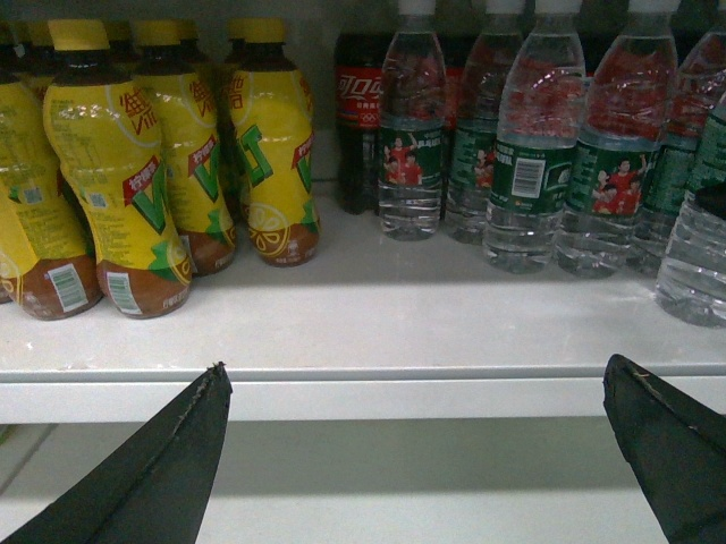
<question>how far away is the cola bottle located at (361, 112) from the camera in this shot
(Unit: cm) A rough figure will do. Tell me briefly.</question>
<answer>Around 46 cm.</answer>
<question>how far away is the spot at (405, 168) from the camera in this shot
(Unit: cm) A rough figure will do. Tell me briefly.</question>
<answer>Around 43 cm.</answer>
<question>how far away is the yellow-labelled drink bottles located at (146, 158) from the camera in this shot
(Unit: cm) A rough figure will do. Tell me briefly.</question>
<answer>Around 30 cm.</answer>
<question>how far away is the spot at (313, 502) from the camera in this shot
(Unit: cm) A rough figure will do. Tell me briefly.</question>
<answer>Around 49 cm.</answer>
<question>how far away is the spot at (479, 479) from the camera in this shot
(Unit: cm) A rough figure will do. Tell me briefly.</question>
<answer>Around 52 cm.</answer>
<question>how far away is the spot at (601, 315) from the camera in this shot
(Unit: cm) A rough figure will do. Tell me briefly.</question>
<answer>Around 36 cm.</answer>
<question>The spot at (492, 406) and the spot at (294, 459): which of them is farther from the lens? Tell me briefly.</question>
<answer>The spot at (294, 459), it's more distant.</answer>
